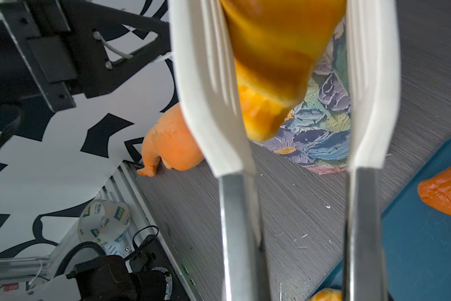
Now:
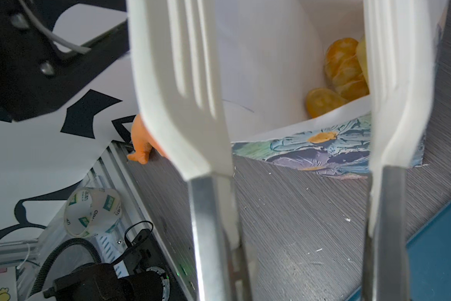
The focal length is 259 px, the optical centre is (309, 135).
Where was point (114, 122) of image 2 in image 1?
[126, 143]
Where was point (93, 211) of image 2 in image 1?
[105, 221]
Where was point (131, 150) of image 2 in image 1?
[140, 167]
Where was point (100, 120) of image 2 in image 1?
[114, 141]
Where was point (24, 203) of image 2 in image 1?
[42, 218]
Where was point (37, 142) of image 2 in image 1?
[60, 160]
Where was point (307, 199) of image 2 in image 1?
[293, 193]
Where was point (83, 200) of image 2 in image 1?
[95, 213]
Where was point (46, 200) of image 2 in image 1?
[61, 216]
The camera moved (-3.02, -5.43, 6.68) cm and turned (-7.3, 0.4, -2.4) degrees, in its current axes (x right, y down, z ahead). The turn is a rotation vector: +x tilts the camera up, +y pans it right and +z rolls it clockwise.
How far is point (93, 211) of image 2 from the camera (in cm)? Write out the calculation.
Same point in image 1: (105, 221)
Lens distortion: small, but non-square pixels can throw off triangulation
Depth ≈ 47.2 cm
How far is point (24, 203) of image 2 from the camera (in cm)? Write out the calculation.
Same point in image 1: (42, 218)
Lens distortion: small, but non-square pixels can throw off triangulation
Depth ≈ 52.6 cm
